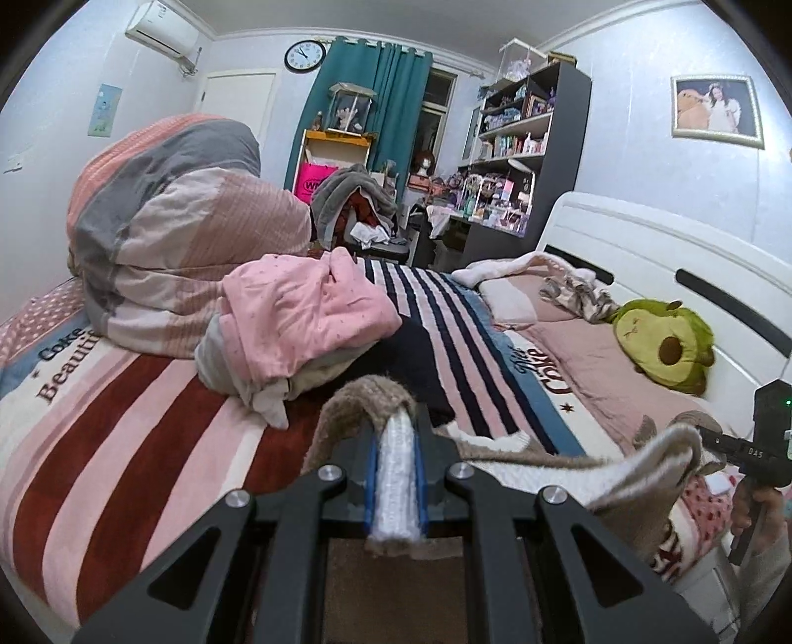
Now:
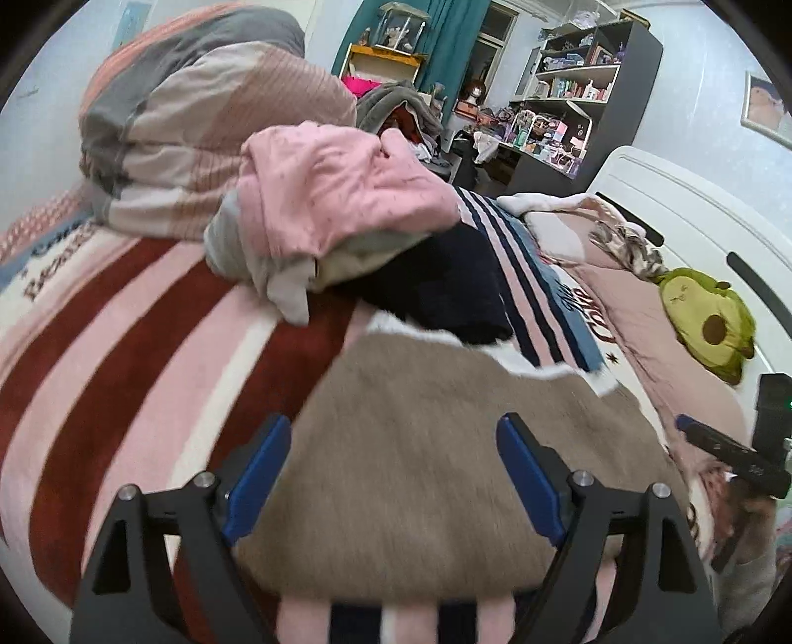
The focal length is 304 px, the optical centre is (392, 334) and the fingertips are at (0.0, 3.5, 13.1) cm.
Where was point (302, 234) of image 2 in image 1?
[274, 361]
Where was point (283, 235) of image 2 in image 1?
[259, 364]
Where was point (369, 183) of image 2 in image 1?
[320, 310]
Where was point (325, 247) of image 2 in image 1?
[293, 370]
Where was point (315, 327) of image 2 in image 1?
[293, 427]
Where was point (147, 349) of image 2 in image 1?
[167, 450]
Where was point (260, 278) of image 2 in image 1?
[246, 396]
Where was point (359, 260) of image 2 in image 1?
[322, 372]
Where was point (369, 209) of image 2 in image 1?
[322, 336]
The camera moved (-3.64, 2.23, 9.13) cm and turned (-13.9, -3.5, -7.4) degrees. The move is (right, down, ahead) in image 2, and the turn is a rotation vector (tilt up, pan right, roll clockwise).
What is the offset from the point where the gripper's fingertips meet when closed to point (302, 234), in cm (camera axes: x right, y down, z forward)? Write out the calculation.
Match in image 1: (274, 361)
Lens distortion: too large to triangulate
Depth: about 26.8 cm
Right of the camera: about -8.5 cm
Down from the camera: about -9.4 cm
Offset = (right, down, depth) - fingertips = (-8.5, -9.4, 26.8) - (0.0, 3.5, 13.1) = (-8.5, -12.9, 13.7) cm
If I closed now, would that point be between the fingertips? no
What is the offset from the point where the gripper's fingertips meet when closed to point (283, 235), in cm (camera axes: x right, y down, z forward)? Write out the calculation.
Match in image 1: (259, 364)
Lens distortion: too large to triangulate
Depth: about 25.5 cm
Right of the camera: about -10.0 cm
Down from the camera: about -9.1 cm
Offset = (right, down, depth) - fingertips = (-10.0, -9.1, 25.5) - (0.0, 3.5, 13.1) = (-10.0, -12.6, 12.4) cm
If I closed now, would that point be between the fingertips? no
